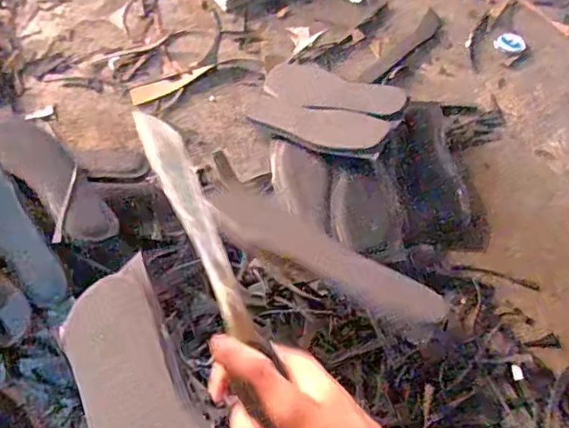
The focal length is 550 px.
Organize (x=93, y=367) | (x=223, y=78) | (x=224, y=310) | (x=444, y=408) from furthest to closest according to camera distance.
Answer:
(x=223, y=78)
(x=444, y=408)
(x=224, y=310)
(x=93, y=367)

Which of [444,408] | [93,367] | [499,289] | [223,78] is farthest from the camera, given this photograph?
[223,78]

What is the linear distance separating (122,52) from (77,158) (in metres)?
0.296

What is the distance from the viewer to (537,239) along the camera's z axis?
2.540 feet

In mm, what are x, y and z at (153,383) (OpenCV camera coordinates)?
(-75, 97, 312)

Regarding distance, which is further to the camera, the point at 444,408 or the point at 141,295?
the point at 444,408

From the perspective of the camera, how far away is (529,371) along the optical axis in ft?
2.247

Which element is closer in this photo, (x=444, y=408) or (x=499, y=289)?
(x=444, y=408)

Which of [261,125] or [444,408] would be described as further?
[261,125]

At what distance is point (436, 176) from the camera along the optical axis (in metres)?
0.794

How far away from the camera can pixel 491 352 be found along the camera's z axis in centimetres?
69.8

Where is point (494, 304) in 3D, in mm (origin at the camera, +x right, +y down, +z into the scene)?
(285, 122, 735)

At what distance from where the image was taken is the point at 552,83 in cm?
102.4

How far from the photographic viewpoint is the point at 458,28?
984mm

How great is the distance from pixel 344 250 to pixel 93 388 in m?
0.503

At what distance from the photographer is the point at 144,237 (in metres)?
0.691

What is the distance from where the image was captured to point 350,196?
31.15 inches

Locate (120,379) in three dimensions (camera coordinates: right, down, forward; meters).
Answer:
(-0.095, 0.096, 0.318)

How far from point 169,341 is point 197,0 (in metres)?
0.835

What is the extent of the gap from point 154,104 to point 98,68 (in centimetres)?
12.5

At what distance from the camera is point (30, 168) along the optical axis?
2.283ft

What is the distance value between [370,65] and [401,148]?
0.231 m

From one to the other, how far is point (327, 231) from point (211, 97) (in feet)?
0.988
